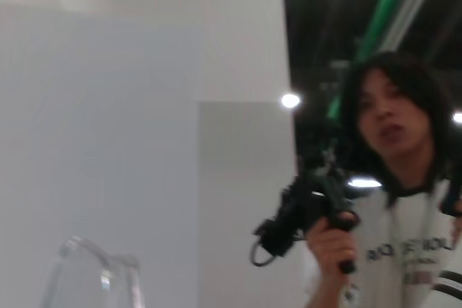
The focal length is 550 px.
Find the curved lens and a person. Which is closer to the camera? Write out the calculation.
Curved lens: pixel (87, 298), depth: about 82.4 cm
Person: pixel (388, 217), depth: about 108.8 cm
Comparison: 82.4 < 108.8
Answer: curved lens
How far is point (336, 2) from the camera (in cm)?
433.5
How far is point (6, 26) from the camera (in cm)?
106.6
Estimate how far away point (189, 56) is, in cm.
106.2
